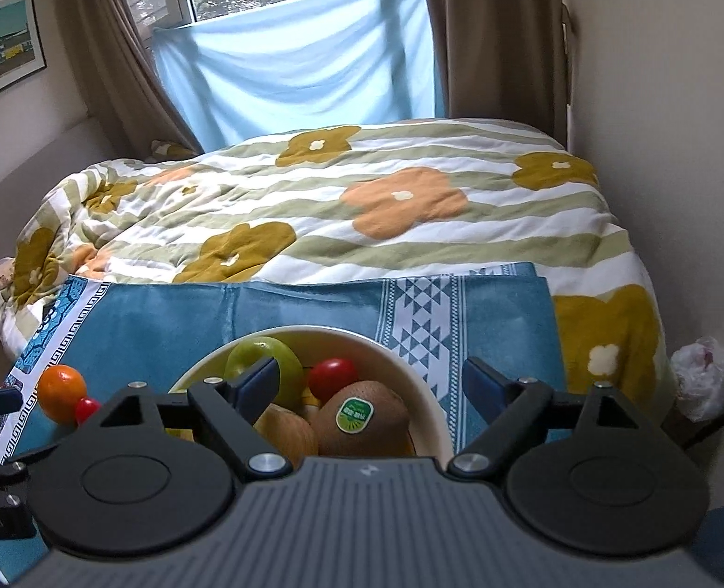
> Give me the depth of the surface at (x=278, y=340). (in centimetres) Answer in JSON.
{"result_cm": 22.7}
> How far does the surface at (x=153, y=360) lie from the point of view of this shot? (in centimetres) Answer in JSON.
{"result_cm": 29.5}
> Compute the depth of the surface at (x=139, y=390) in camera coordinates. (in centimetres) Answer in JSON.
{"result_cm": 8.2}
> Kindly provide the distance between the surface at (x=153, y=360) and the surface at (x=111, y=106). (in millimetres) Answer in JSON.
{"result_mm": 1801}
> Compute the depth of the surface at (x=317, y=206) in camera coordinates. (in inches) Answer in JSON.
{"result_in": 31.5}
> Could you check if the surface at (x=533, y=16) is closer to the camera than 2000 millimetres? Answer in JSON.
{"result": true}
